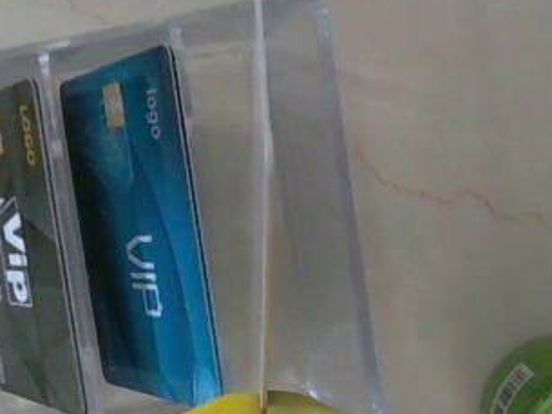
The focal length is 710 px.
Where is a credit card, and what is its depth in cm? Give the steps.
Position in the image: (123, 122)
Edges: (115, 65), (167, 399)
Size in pixels = √((167 - 115)² + (399 - 65)²) = 338 px
Real size ≈ 8.4 cm
Depth = focal length · real size / size in pixels = 710 · 8.4 / 338 = 17.6 cm
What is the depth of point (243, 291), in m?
0.22
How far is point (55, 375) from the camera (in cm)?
18.3
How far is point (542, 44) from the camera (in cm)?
21.1
